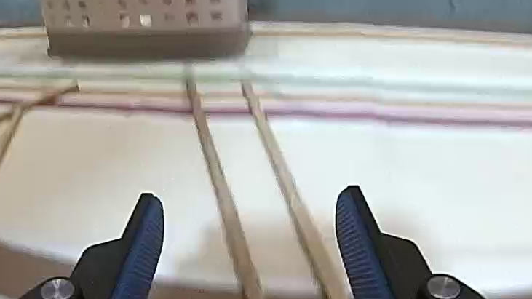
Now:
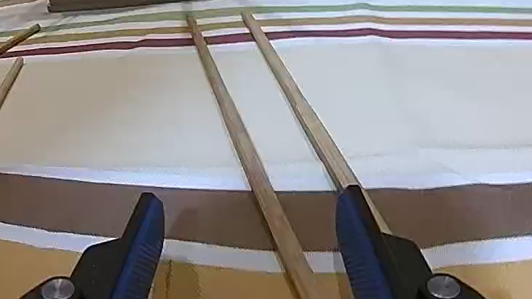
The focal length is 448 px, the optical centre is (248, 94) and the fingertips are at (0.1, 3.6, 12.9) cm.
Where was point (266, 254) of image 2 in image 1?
out of view
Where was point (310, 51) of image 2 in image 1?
[308, 137]
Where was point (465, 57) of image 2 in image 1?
[460, 148]
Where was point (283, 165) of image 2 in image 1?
[273, 269]
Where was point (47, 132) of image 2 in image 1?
[46, 200]
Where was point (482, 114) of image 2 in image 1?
[472, 217]
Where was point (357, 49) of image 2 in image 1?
[355, 136]
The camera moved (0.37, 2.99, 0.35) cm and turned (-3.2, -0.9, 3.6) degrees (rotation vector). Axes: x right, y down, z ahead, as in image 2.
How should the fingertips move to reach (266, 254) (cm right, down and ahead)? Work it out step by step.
Match in image 1: out of view, so can't triangulate
Estimated depth ≈ 13.3 cm
Right of the camera ≈ 0.6 cm
Down from the camera ≈ 5.0 cm
Offset = (right, down, depth) - fingertips = (0.6, 5.0, 13.3) - (0.1, 3.6, 12.9) = (0.5, 1.4, 0.4) cm
Between the fingers? maybe
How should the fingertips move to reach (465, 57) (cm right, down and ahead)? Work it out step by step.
Match in image 1: (460, 148)
Lens distortion: too large to triangulate
Estimated depth ≈ 22.2 cm
Right of the camera ≈ 11.8 cm
Down from the camera ≈ -2.0 cm
Offset = (right, down, depth) - fingertips = (11.8, -2.0, 22.2) - (0.1, 3.6, 12.9) = (11.7, -5.6, 9.3) cm
Between the fingers? no
